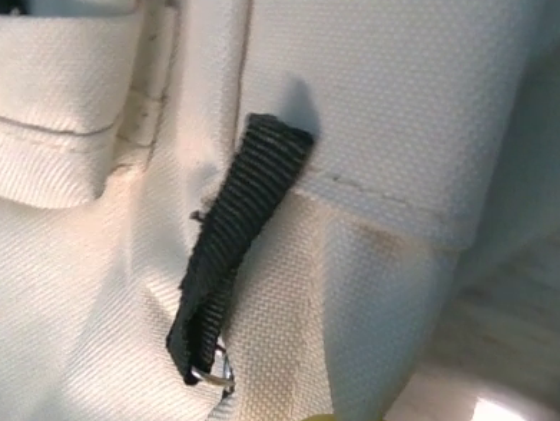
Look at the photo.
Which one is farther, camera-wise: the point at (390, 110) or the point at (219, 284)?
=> the point at (219, 284)
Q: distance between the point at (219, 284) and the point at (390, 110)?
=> 42 mm
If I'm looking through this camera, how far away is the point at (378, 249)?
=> 77 mm
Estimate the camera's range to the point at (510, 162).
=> 89 mm
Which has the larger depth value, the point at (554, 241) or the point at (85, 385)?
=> the point at (85, 385)
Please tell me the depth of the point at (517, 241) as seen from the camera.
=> 93 mm
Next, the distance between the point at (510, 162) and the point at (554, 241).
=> 16 mm
